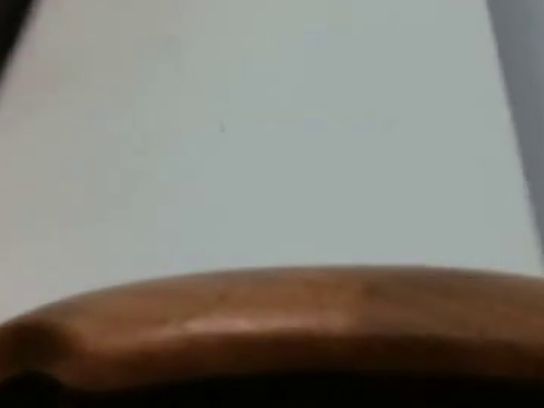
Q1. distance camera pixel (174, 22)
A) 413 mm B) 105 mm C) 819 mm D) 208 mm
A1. A

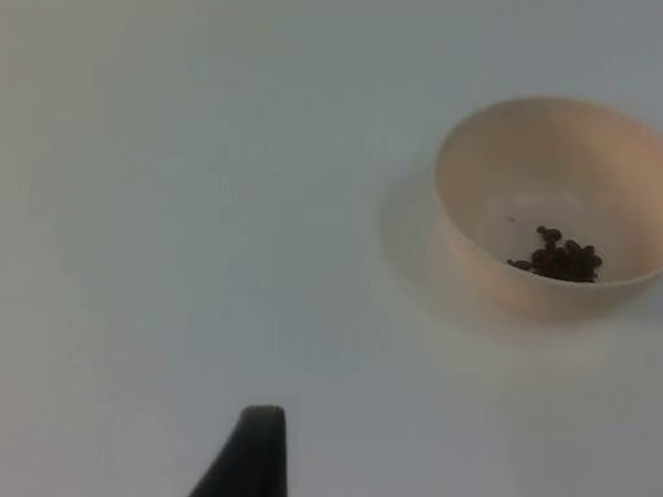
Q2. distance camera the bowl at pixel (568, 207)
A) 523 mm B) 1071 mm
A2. A

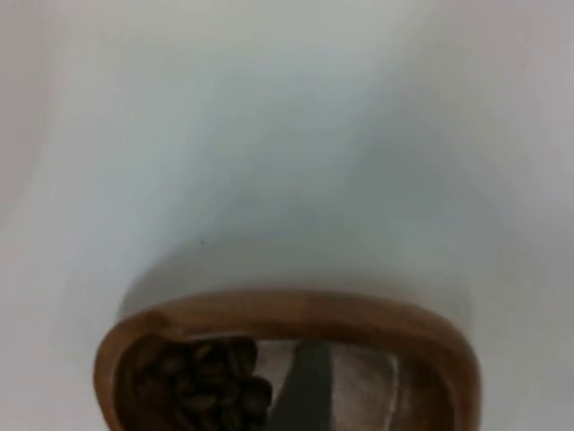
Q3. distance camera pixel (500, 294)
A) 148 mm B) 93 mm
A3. A

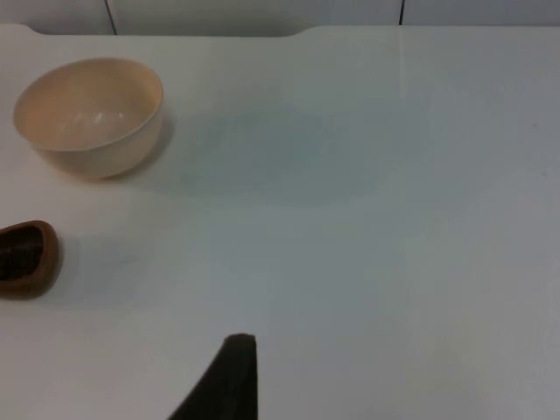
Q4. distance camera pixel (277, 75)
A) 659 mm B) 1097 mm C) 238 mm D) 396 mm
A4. A

